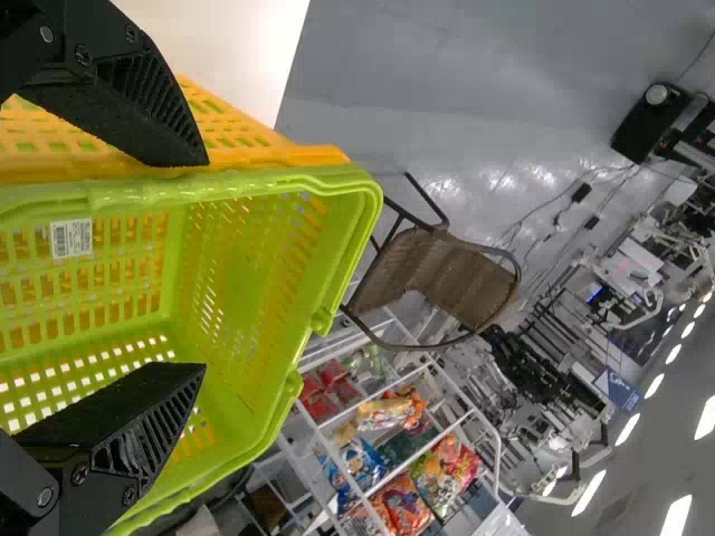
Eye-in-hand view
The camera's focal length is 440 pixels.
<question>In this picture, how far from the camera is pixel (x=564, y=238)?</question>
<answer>around 5.23 m</answer>
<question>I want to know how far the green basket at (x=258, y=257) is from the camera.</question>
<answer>around 0.36 m</answer>
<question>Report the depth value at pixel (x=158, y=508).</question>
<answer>around 0.40 m</answer>
